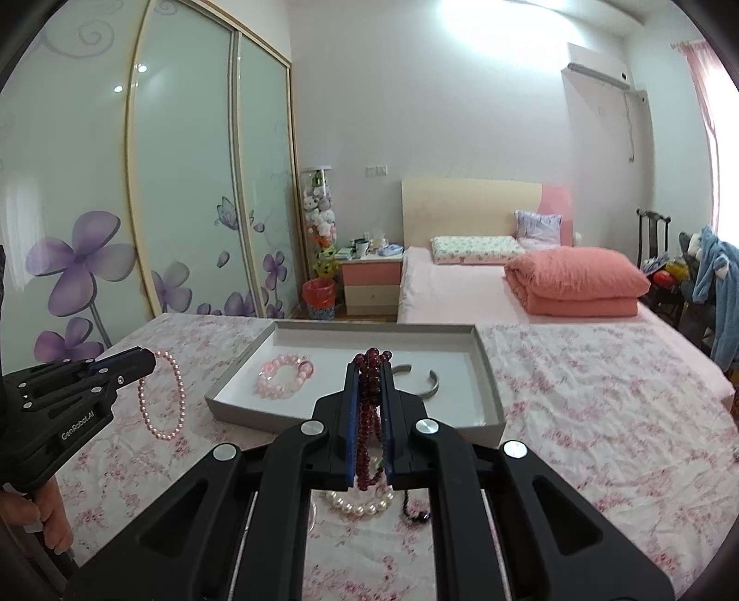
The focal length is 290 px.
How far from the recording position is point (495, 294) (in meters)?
1.35

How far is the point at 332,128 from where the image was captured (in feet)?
6.70

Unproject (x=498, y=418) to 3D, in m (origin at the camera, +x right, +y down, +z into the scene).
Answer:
(0.127, 0.116, 0.242)

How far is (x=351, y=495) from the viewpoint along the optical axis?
203 mm

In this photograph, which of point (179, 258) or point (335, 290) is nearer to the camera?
point (179, 258)

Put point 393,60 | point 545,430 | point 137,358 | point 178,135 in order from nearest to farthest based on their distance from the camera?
1. point 137,358
2. point 545,430
3. point 178,135
4. point 393,60

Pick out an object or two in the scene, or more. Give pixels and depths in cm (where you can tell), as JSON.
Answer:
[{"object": "pink crystal bracelet", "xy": [284, 375]}, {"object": "grey tray", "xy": [490, 389], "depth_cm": 29.1}, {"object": "pink pearl bracelet", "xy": [162, 398]}, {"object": "pink floral cloth", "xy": [601, 416], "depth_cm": 22.9}]

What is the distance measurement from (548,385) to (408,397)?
0.30 m

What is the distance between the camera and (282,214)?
2.04 metres

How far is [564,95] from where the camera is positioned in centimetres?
156.3

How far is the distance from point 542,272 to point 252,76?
6.892 feet

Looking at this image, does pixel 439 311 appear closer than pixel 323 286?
Yes

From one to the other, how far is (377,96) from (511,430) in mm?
2428

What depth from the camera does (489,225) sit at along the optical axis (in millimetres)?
2067

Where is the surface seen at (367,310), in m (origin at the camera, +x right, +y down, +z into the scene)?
(-0.010, 0.084, 2.196)

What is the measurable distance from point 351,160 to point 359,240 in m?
0.68

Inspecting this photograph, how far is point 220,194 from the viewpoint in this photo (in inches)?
52.34

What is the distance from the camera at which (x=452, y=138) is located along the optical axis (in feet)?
6.36
